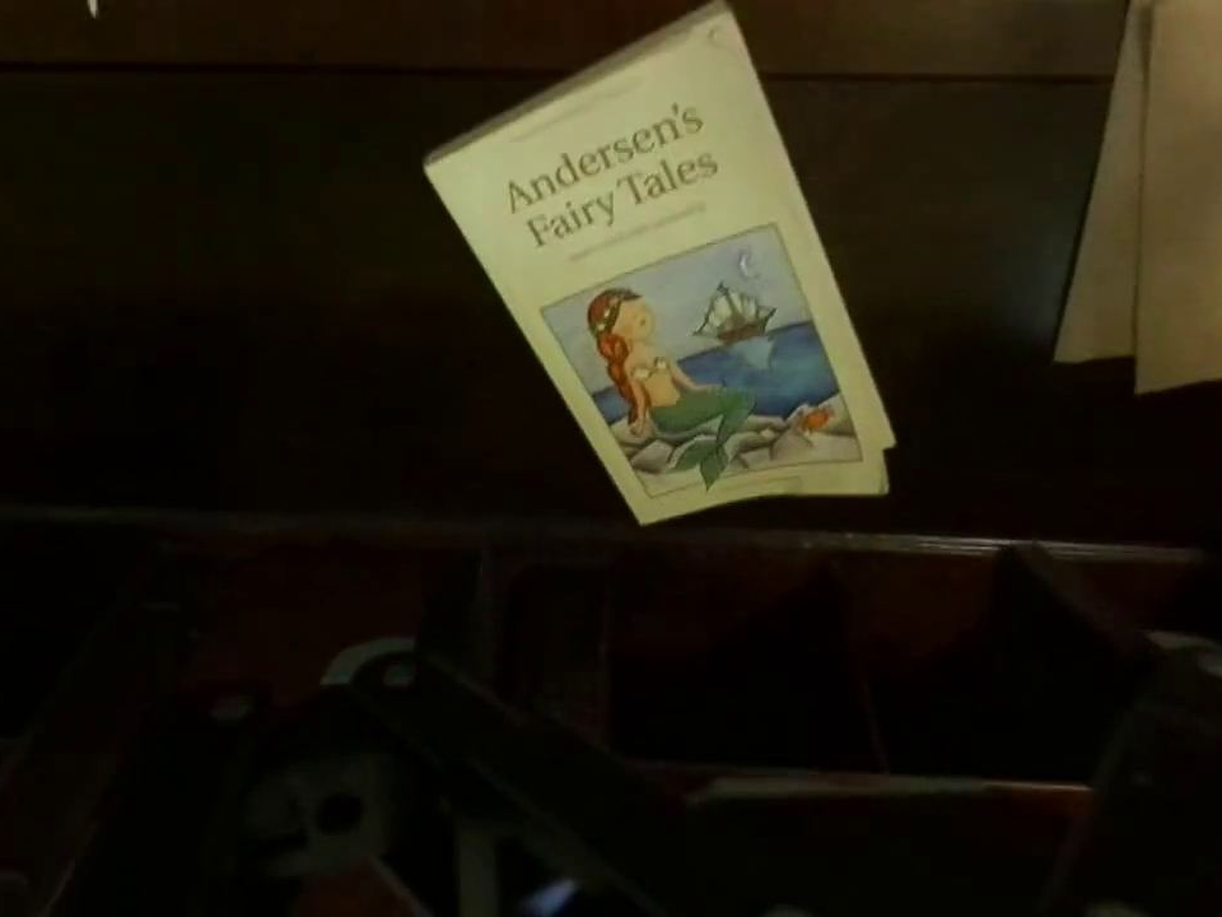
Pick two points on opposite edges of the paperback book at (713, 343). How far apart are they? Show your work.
True size ≈ 20.7 cm
Opposite edges: (571, 78), (794, 494)
Size in the image = √((794 − 571)² + (494 − 78)²) = 472 px
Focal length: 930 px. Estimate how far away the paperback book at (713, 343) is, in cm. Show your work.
Distance from the camera = focal length × true size / size in the image = 930 × 20.7 / 472 = 40.8 cm
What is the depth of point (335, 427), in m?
0.457
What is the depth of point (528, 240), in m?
0.379
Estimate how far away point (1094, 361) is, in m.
0.411
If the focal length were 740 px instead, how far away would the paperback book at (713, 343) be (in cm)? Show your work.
Distance from the camera = focal length × true size / size in the image = 740 × 20.7 / 472 = 32.5 cm
